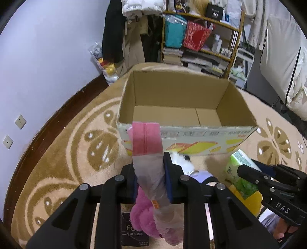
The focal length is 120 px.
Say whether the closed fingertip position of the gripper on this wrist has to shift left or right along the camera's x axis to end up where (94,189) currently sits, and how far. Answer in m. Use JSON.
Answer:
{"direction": "left", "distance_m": 0.039}

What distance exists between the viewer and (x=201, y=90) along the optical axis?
0.264 metres

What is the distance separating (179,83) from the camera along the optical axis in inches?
9.84

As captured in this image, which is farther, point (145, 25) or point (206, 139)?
point (145, 25)

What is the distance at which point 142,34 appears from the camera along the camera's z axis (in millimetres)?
839

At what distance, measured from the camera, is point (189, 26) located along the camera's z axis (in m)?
0.679

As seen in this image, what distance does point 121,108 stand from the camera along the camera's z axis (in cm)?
16.6

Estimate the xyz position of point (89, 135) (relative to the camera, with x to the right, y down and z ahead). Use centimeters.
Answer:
(-15.6, 2.6, 26.6)

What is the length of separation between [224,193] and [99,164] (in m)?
0.234

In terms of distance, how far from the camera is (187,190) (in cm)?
6.4

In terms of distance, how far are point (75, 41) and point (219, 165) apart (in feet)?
3.932

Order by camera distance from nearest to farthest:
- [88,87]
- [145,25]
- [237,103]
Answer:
[237,103], [145,25], [88,87]

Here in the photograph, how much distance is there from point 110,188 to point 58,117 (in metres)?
1.107

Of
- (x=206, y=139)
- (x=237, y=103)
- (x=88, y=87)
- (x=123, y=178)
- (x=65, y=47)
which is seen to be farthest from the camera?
(x=88, y=87)

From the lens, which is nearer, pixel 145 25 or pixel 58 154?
pixel 58 154

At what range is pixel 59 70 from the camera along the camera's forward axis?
66.6 cm

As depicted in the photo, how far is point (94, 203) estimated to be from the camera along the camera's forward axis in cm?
6.2

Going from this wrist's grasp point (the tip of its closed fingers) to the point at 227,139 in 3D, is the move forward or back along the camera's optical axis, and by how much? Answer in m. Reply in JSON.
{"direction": "forward", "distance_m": 0.046}

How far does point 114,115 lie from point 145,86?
0.391 ft

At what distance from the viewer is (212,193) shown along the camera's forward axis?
0.207ft

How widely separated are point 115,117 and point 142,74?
5.49 inches

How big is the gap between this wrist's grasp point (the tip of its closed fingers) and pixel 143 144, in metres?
0.041

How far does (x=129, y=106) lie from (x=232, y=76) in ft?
3.641

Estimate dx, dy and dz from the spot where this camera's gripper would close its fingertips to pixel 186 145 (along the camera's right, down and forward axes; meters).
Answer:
(0.059, 0.000, 0.059)

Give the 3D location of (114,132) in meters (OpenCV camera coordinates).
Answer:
(-0.090, 0.018, 0.275)

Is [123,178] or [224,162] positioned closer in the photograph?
[123,178]

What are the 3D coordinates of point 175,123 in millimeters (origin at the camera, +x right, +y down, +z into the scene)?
(57, -4, 284)
